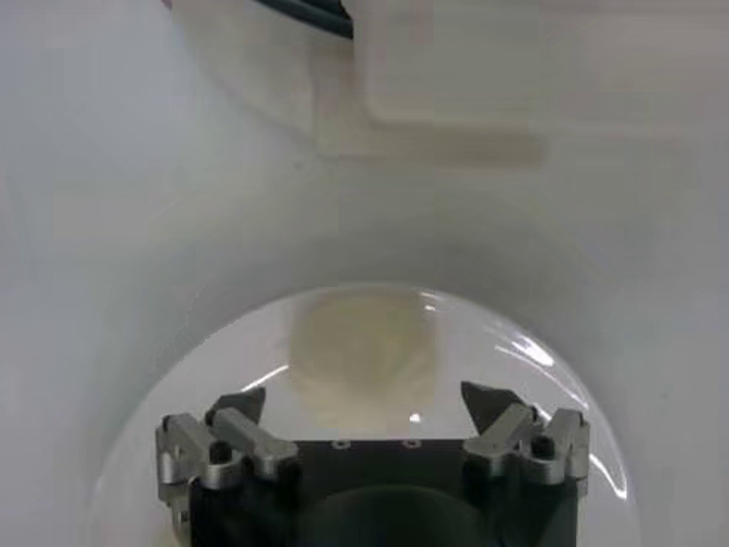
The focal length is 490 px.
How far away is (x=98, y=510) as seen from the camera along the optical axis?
9.84 inches

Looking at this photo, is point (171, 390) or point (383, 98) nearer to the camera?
point (171, 390)

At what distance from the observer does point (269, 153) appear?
28.4cm

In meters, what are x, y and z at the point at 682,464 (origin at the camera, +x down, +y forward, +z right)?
(0.122, 0.317, 0.203)

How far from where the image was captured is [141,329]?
274mm

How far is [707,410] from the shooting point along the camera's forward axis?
320 millimetres

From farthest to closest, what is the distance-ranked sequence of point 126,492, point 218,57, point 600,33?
point 600,33 > point 218,57 > point 126,492

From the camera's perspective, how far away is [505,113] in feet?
0.993

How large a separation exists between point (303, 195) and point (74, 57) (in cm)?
15.1

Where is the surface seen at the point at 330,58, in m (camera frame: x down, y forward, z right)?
(-0.125, 0.287, -0.020)

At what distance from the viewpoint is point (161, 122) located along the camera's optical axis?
276 millimetres

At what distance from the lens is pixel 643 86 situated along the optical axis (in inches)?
12.37

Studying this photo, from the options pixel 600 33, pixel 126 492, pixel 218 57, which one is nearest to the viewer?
pixel 126 492

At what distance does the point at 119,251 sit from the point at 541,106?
0.872 ft

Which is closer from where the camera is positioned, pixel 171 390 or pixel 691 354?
pixel 171 390

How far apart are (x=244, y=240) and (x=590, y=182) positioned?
0.215m

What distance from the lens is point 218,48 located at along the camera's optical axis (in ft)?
0.920

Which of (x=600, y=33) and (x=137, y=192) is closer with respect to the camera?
(x=137, y=192)

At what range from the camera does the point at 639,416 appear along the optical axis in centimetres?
31.4

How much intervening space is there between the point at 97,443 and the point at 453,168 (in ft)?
0.863

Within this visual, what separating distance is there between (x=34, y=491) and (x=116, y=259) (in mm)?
140

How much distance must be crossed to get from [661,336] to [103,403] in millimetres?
343

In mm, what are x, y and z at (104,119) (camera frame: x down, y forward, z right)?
(-88, 272, -148)
